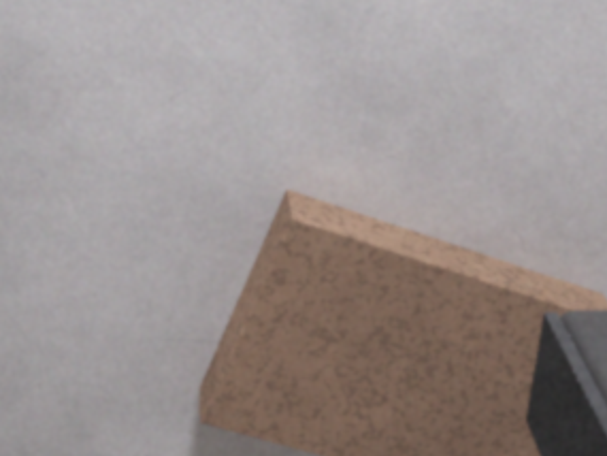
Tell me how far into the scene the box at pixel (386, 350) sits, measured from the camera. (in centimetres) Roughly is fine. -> about 39 centimetres
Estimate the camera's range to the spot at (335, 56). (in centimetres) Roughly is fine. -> about 37 centimetres
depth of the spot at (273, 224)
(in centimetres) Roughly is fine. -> about 39 centimetres
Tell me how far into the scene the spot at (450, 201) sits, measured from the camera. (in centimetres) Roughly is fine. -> about 40 centimetres
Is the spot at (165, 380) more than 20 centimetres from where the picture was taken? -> yes
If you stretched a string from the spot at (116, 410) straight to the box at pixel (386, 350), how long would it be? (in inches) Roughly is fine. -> about 5 inches
